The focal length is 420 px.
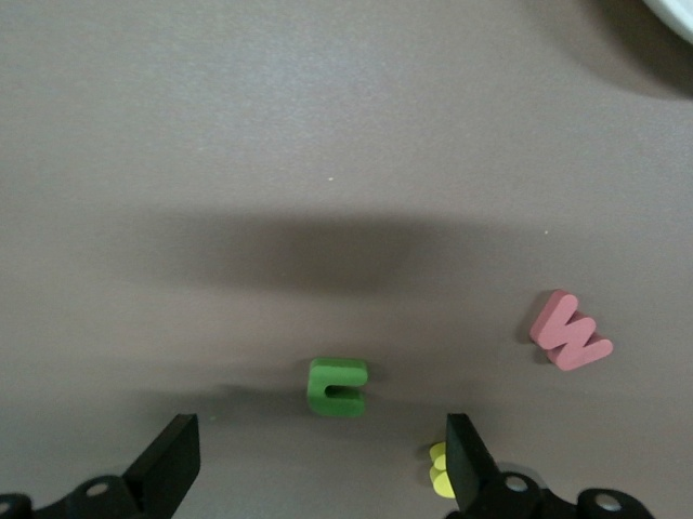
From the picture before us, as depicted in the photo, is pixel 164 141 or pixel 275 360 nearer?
pixel 164 141

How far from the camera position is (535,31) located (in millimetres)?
153

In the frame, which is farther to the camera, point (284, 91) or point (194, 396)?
point (194, 396)

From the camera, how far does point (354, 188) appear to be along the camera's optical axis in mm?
162

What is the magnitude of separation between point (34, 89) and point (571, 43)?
194mm

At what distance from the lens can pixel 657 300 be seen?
18.4 centimetres

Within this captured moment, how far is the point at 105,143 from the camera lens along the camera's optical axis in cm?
15.1

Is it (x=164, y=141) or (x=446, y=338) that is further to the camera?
(x=446, y=338)

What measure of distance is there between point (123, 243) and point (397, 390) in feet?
0.42

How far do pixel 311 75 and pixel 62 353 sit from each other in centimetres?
14.7

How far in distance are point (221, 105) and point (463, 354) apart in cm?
14.0

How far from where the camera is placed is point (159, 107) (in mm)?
150

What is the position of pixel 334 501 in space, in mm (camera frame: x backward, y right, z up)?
(-196, -7, -111)

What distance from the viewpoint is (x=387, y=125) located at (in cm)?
15.7

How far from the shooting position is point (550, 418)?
0.639 feet

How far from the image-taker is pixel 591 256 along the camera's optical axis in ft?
0.58

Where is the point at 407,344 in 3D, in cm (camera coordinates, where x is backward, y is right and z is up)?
(-18.0, 2.5, -3.4)
